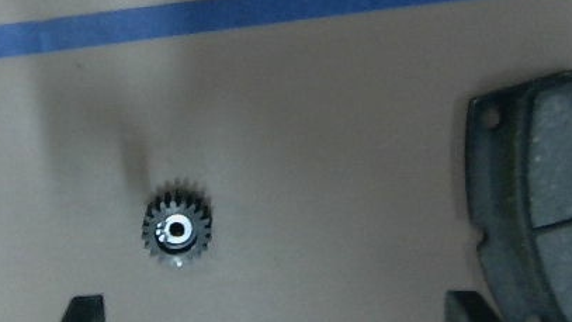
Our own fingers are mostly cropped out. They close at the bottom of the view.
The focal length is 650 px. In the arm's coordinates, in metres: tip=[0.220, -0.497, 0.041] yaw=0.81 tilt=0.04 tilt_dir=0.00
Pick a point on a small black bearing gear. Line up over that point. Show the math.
Small black bearing gear: at (179, 215)
Spot straight below the gripper: (256, 237)
Gap right in the picture ≈ -0.024 m
Gap up in the picture ≈ 0.011 m
Picture right, in the arm's axes = (cos(yaw), sin(yaw)) = (cos(0.81), sin(0.81)) = (0.689, 0.724)
Picture up, in the arm's axes = (-sin(yaw), cos(yaw)) = (-0.724, 0.689)
Move = gap right × picture right + gap up × picture up = -0.024 × (0.689, 0.724) + 0.011 × (-0.724, 0.689) = (-0.024, -0.010) m
Target = tip + move = (0.220, -0.497) + (-0.024, -0.010) = (0.196, -0.507) m
Length of the move = √((-0.024)² + (-0.010)²) = 0.026 m
Lined up already (within 0.02 m)? 0.026 ≥ 0.02, so no
